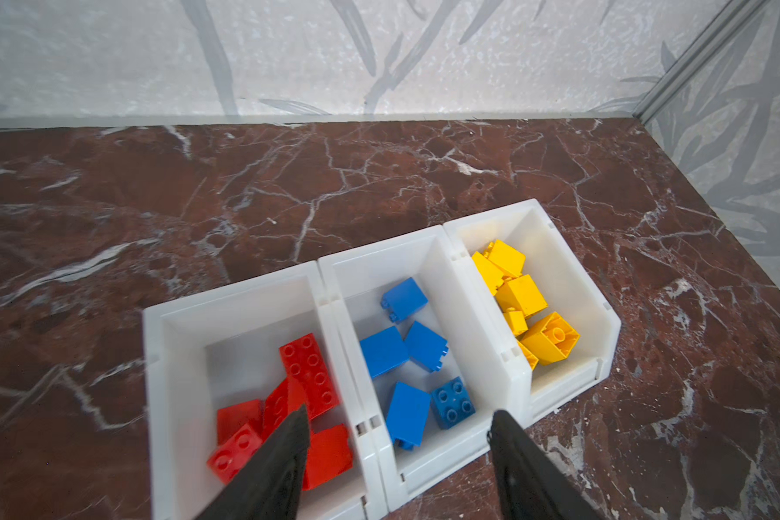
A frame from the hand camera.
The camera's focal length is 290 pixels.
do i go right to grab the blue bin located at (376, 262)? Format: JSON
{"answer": false}
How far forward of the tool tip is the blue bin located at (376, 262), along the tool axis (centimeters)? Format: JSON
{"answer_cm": 18.1}
